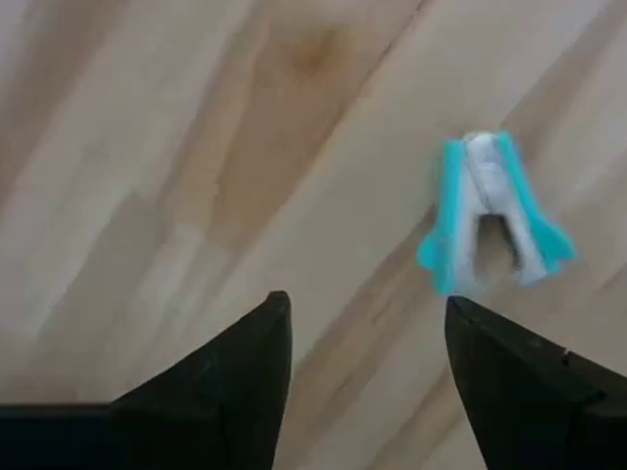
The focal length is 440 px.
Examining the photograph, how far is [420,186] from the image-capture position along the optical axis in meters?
0.154

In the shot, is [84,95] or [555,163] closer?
[84,95]

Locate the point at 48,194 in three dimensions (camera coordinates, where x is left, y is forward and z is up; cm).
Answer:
(8.2, 13.7, 1.3)

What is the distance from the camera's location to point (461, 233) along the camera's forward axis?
146 mm

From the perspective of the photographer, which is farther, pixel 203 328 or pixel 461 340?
pixel 203 328

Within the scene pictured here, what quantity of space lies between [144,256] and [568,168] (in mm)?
156

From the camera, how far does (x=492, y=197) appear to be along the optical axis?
143 mm

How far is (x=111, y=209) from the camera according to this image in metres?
0.142

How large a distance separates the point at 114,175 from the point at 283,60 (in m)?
0.063

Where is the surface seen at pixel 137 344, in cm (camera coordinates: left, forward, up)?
(6.5, 16.4, -4.1)

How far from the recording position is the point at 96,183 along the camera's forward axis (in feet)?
0.453

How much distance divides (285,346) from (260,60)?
0.084 meters

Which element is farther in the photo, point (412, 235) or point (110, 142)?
point (412, 235)

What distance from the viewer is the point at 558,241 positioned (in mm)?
145

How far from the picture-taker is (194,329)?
6.51 inches

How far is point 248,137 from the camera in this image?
0.139m
